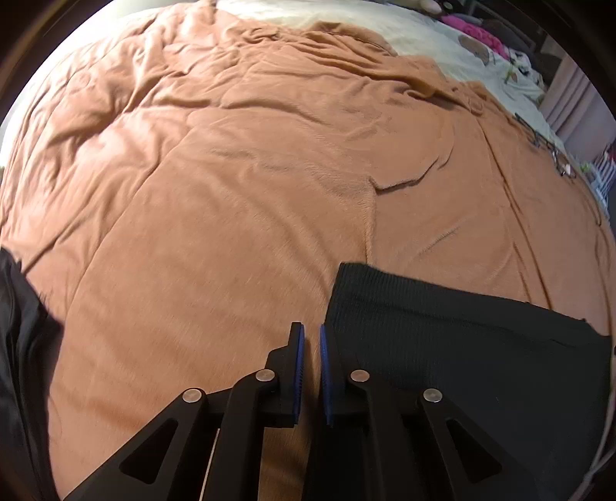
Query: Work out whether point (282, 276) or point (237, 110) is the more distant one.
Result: Point (237, 110)
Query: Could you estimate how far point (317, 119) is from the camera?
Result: About 22.4 cm
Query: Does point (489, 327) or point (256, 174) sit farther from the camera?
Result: Point (256, 174)
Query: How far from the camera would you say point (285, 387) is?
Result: About 7.5 cm
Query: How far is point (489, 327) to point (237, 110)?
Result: About 33.6 cm
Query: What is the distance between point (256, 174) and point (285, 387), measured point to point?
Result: About 16.7 cm
